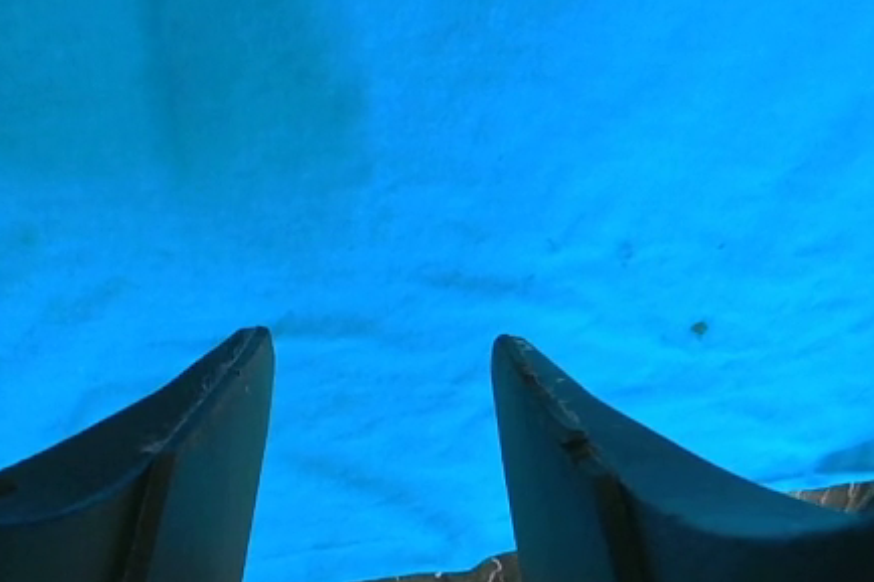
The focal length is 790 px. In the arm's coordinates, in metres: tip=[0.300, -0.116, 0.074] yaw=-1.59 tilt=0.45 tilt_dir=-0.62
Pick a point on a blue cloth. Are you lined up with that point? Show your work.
Blue cloth: pixel (389, 121)
Where the gripper would land: (321, 212)
Offset right in the picture ~ 0.018 m
Offset up in the picture ~ 0.023 m
Picture right, in the arm's axes = (cos(yaw), sin(yaw)) = (cos(-1.59), sin(-1.59)) = (-0.019, -1.000)
Picture up, in the arm's axes = (-sin(yaw), cos(yaw)) = (1.000, -0.019)
Move = offset right * picture right + offset up * picture up = 0.018 * (-0.019, -1.000) + 0.023 * (1.000, -0.019) = (0.023, -0.018) m
New position = tip + move = (0.300, -0.116) + (0.023, -0.018) = (0.323, -0.134) m
Distance to move = sqrt(0.023**2 + (-0.018)**2) = 0.029 m
Lined up (within 0.02 m)? 0.029 >= 0.02, so no
